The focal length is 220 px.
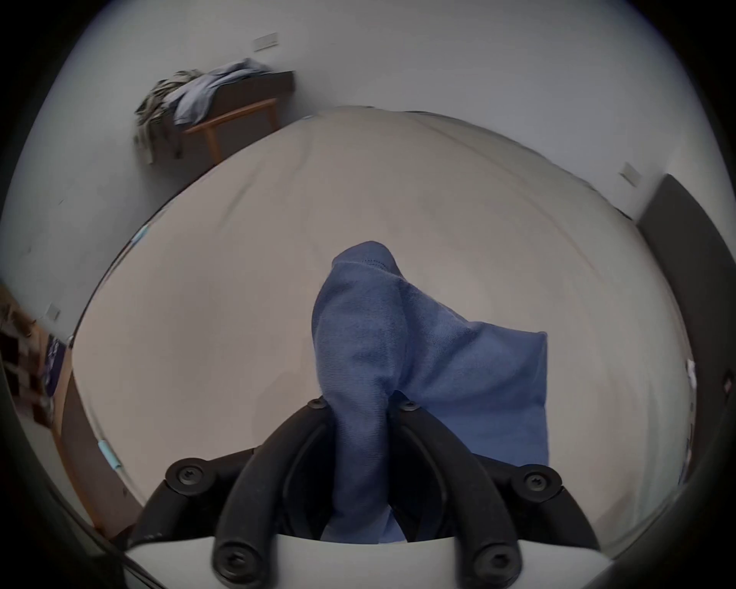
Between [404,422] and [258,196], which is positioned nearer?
[404,422]

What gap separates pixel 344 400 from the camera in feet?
0.29

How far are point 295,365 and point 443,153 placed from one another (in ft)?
1.99

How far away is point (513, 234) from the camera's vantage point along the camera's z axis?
1.039 ft

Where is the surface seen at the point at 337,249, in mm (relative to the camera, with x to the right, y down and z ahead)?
(-40, -61, 276)

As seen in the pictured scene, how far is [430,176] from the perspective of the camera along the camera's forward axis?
40.0cm

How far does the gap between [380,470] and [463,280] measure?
9.26 inches

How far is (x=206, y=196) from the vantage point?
358 mm

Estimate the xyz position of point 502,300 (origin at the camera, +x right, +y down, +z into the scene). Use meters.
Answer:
(0.169, 0.006, 0.243)

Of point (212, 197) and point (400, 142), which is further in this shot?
point (400, 142)

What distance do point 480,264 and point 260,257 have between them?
298 millimetres

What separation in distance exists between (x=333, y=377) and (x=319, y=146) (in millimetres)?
590

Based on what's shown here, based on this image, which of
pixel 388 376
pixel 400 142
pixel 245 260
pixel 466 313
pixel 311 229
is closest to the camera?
pixel 388 376

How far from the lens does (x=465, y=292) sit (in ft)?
0.81

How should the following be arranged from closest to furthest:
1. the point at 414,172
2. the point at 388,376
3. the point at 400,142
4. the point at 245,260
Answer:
the point at 388,376, the point at 245,260, the point at 414,172, the point at 400,142

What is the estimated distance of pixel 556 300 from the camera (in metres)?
0.25

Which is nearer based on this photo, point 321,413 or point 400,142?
point 321,413

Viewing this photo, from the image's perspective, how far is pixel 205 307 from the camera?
0.22 m

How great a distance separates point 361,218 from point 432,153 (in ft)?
1.17

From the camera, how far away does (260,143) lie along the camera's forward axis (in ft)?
1.72

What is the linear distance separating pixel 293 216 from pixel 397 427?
0.32 m

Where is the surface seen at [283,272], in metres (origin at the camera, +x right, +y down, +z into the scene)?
(-0.104, -0.029, 0.253)

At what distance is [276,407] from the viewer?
0.559ft
